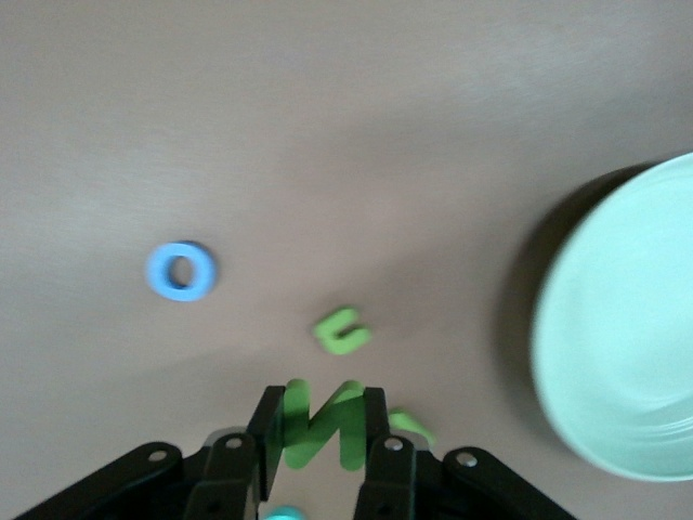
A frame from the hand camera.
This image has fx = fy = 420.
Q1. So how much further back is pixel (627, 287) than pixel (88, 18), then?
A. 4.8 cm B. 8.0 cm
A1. A. 4.8 cm

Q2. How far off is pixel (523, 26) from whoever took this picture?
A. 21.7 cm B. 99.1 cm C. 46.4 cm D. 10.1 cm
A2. A. 21.7 cm

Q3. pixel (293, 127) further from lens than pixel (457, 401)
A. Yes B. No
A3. B. No

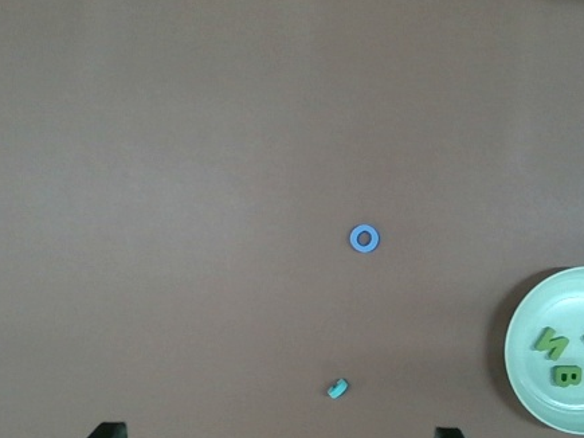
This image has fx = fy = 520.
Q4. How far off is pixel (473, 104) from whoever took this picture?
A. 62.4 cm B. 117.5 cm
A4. A. 62.4 cm

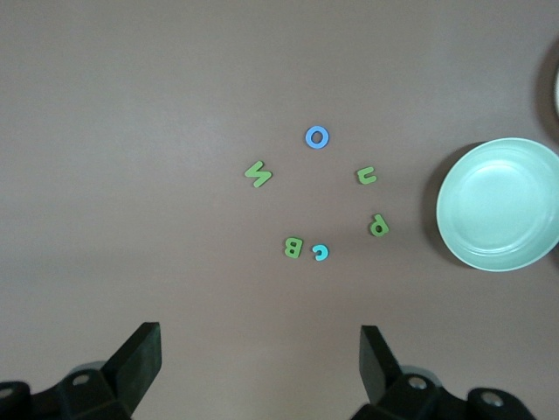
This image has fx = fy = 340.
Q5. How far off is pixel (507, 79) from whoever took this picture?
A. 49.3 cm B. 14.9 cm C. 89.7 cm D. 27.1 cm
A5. A. 49.3 cm

